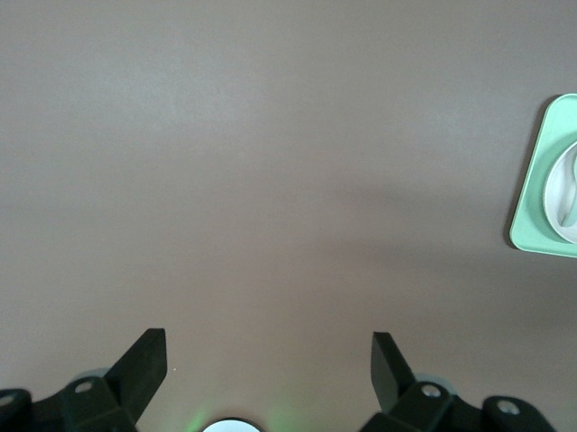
If I'm looking through this camera, how far away is point (122,139)? I need it in cm.

Around 57.6 cm.

From the camera, how far is point (219,236)? I need it in cm.

Around 61.3 cm.

Need depth of point (203,172) from the camera. I need it in cm.

Around 58.9 cm.

